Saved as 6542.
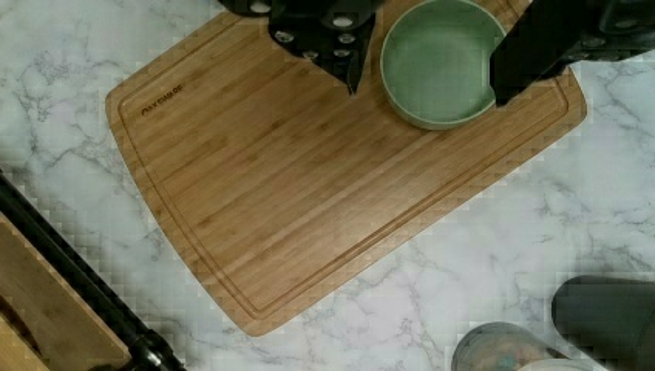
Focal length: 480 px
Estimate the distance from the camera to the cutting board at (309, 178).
about 18.8 in

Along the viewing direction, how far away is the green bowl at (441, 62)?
about 18.6 in

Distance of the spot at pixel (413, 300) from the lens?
about 18.8 in

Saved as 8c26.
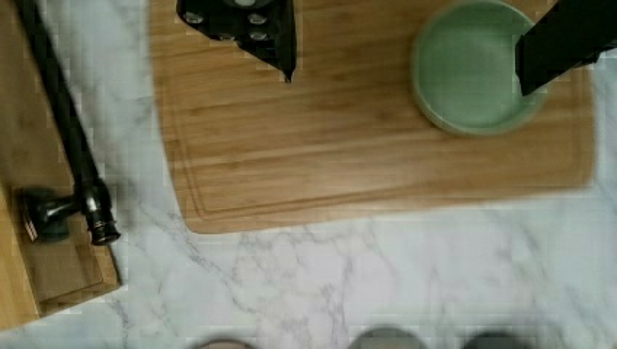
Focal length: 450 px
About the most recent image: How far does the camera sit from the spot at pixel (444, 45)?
about 17.1 in

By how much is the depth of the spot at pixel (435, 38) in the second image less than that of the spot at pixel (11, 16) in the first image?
3.3 in

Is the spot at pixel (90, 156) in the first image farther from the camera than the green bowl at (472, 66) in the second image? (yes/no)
yes

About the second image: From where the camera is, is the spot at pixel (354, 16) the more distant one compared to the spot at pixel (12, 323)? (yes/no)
yes

